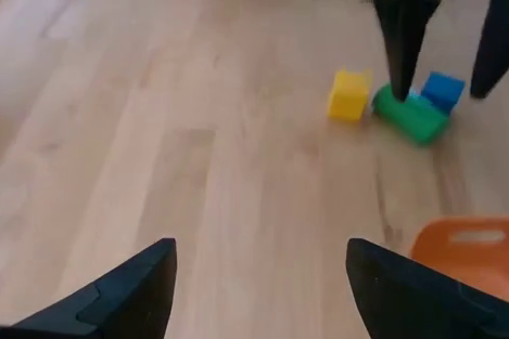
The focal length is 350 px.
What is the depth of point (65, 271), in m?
0.26
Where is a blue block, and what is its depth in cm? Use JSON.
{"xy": [443, 88], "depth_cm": 29.9}
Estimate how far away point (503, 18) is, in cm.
22.9
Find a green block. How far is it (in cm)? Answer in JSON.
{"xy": [418, 119], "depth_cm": 29.3}
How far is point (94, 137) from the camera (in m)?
0.33
